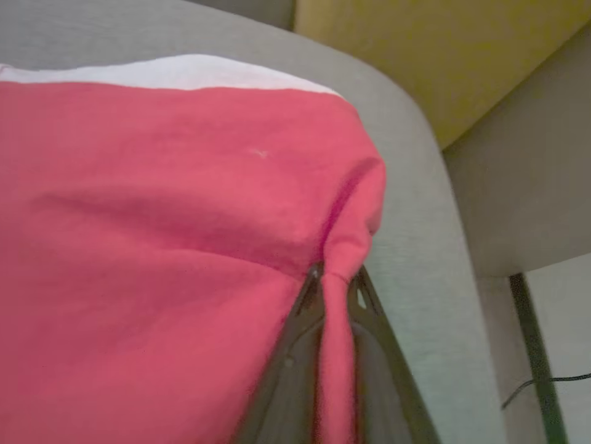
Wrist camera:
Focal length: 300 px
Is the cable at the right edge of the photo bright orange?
No, the cable at the right edge is dark, close to black.
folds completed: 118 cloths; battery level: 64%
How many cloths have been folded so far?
118 cloths have been folded so far.
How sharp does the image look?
Soft and slightly blurry
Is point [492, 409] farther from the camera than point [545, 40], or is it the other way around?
That's point [545, 40].
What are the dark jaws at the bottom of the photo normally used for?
Gripping and holding things
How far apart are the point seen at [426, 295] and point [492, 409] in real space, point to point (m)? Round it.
About 0.08 m apart.
